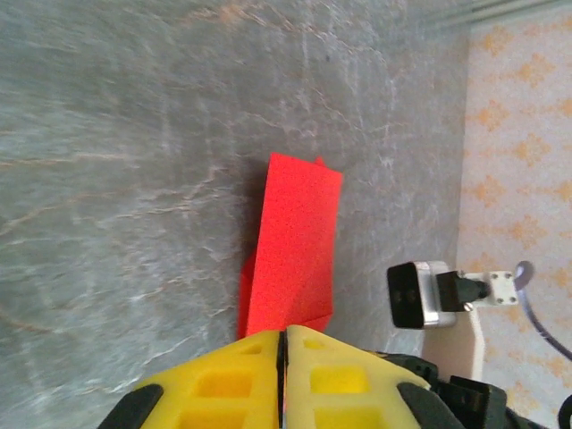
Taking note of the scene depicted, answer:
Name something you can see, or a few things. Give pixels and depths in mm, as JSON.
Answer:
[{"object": "black-and-silver module", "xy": [418, 295], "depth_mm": 207}]

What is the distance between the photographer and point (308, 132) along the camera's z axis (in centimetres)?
21.5

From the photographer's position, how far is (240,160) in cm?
17.0

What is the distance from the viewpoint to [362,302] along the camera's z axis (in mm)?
292

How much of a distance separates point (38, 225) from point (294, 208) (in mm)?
117

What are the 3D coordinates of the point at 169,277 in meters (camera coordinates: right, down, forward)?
(-0.045, 0.025, 0.140)

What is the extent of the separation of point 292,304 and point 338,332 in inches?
3.08

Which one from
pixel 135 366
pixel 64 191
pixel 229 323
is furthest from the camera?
pixel 229 323

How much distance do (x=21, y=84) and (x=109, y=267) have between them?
6.1cm

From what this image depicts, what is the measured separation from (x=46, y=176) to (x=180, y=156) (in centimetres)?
5.0

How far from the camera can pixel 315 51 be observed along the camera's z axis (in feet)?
0.713

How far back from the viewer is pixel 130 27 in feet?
0.401

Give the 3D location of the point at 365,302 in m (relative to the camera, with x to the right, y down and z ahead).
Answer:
(0.070, 0.073, 0.295)

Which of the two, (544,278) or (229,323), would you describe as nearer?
(229,323)

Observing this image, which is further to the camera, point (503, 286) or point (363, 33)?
point (363, 33)

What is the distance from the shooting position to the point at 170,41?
135mm

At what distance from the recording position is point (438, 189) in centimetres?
47.7

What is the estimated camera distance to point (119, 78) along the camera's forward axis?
0.120 meters
